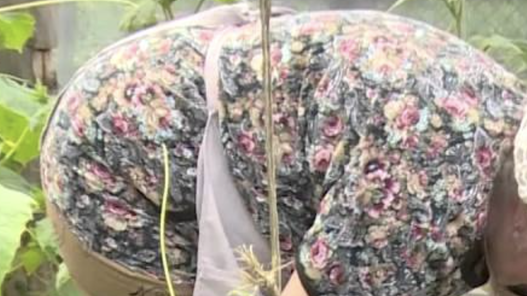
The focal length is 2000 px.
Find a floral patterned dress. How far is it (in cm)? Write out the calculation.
Pixel: (336, 145)
Edges: (47, 132), (496, 171)
Apparent span = √((496 - 47)² + (171 - 132)²) = 451 px
Physical span ≈ 49.2 cm
Depth = focal length · physical span / apparent span = 2000 · 49.2 / 451 = 218.2 cm
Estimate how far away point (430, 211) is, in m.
2.127
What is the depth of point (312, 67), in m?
2.194
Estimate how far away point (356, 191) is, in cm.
210.0
